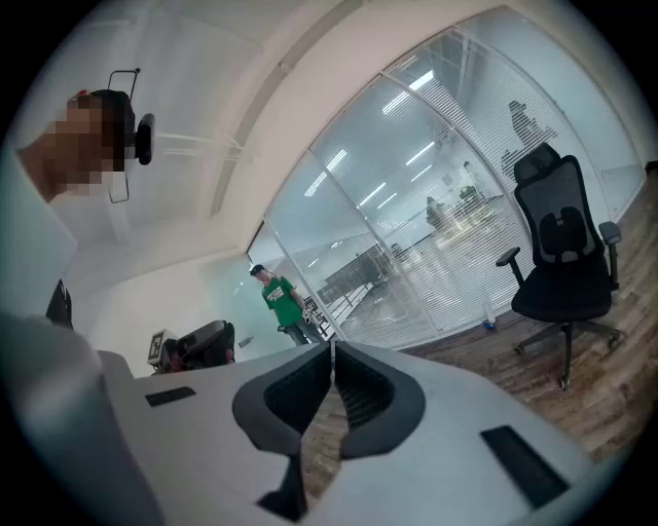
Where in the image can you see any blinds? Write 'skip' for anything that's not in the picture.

x=464, y=268

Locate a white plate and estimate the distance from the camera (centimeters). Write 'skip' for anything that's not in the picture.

skip

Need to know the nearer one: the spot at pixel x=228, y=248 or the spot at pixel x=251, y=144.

The spot at pixel x=251, y=144.

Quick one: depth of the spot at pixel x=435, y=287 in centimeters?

Approx. 105.1 centimeters.

